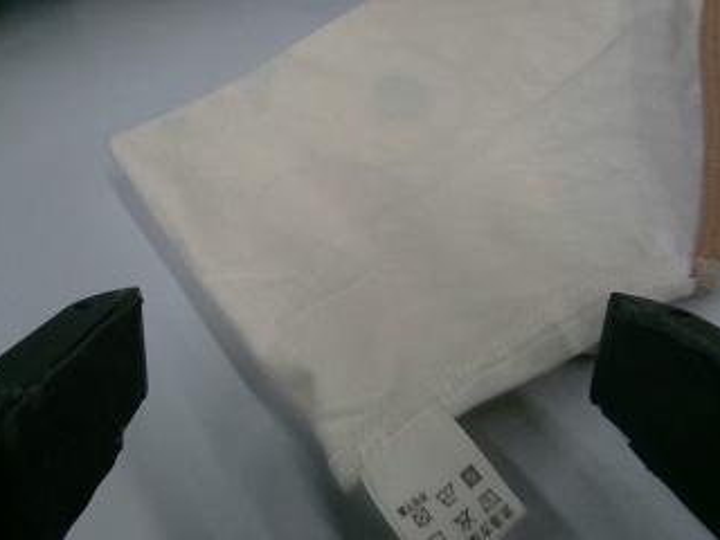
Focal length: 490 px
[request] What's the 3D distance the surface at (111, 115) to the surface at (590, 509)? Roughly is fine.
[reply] 8 inches
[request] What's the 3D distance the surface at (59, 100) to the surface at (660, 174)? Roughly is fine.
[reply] 8 inches
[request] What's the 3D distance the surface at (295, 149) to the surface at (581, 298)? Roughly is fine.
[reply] 4 inches
